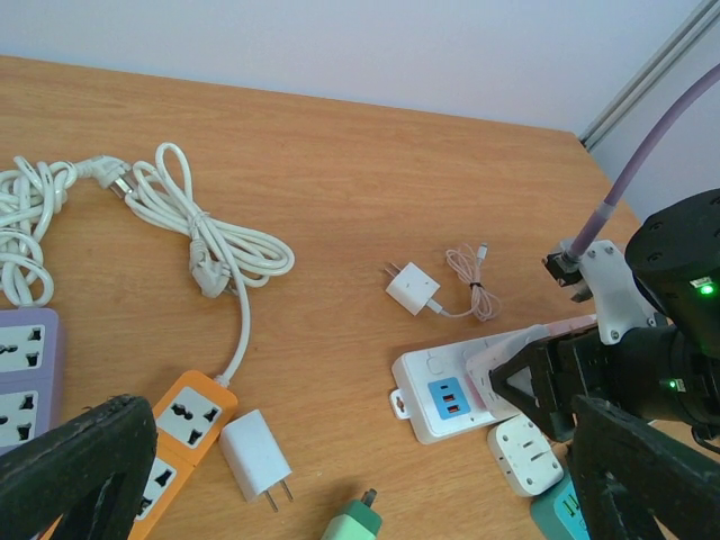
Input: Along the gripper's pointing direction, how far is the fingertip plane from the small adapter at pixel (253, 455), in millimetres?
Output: 139 millimetres.
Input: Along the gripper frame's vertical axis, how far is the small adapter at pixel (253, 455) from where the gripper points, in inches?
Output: Down: 6.8 inches.
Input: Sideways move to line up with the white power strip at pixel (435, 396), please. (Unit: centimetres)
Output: Right: 6.6 centimetres.
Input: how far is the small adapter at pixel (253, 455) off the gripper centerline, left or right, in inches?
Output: Left: 2.9 inches.
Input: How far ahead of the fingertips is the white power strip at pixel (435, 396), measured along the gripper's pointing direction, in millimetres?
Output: 230 millimetres.
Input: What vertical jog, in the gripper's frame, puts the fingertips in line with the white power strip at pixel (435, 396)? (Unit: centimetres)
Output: Down: 20.1 centimetres.
